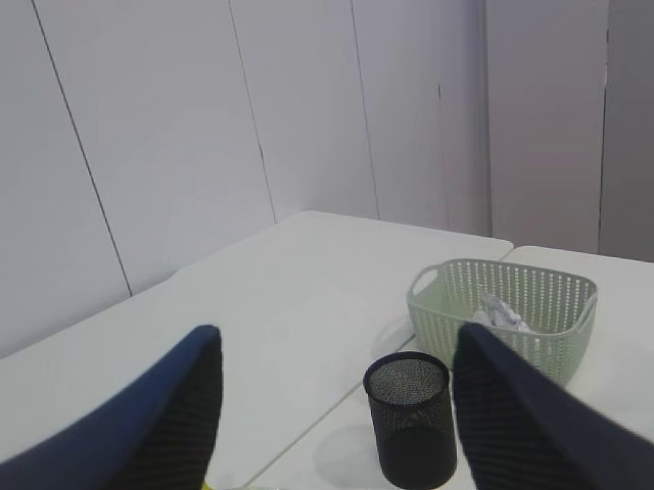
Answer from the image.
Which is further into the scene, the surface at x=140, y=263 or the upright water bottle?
Upright water bottle not visible.
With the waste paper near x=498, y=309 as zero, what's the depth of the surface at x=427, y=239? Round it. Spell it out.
Forty-two centimetres.
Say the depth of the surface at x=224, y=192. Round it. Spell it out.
One hundred nineteen centimetres.
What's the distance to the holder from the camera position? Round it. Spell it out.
Forty-seven centimetres.
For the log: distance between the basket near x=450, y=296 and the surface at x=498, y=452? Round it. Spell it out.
Sixty-seven centimetres.
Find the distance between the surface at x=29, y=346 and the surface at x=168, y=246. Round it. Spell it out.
Thirty-two centimetres.
